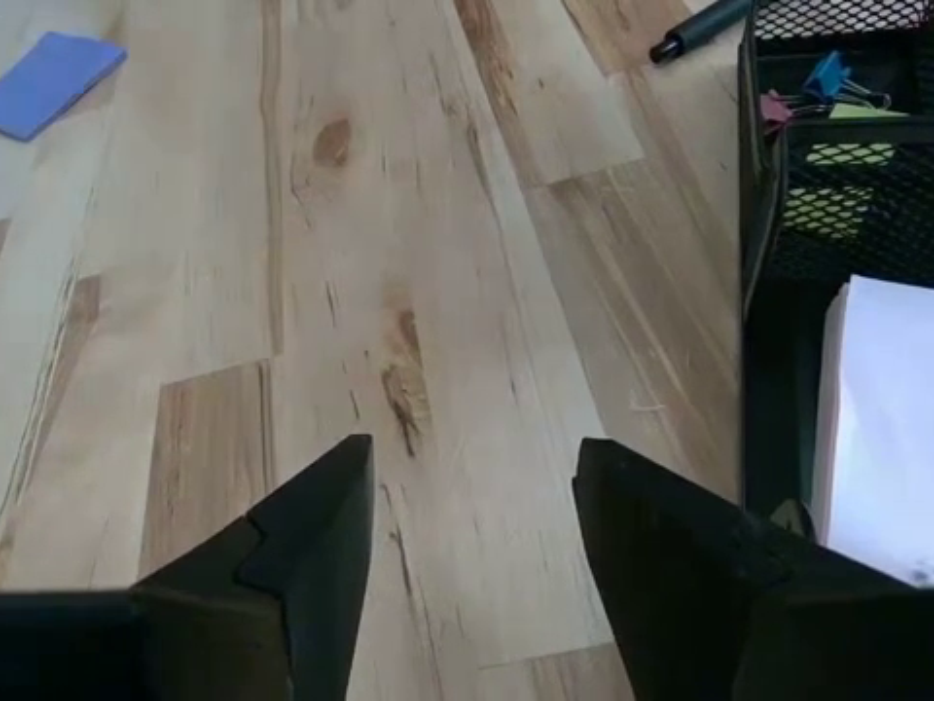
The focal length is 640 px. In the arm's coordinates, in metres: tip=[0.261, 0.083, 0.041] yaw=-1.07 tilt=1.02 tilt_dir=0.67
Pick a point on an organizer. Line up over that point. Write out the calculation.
Organizer: at (888, 197)
Going straight down, the gripper lands at: (525, 561)
Error right in the image ≈ 0.089 m
Error up in the image ≈ 0.058 m
Image right, in the arm's axes = (cos(yaw), sin(yaw)) = (cos(-1.07), sin(-1.07)) = (0.480, -0.877)
Image up, in the arm's axes = (-sin(yaw), cos(yaw)) = (0.877, 0.480)
Move = error right × image right + error up × image up = 0.089 × (0.480, -0.877) + 0.058 × (0.877, 0.480) = (0.094, -0.050) m
Target = tip + move = (0.261, 0.083) + (0.094, -0.050) = (0.355, 0.033) m
Distance to move = √(0.094² + (-0.050)²) = 0.106 m
Already lined up (within 0.02 m)? 0.106 ≥ 0.02, so no
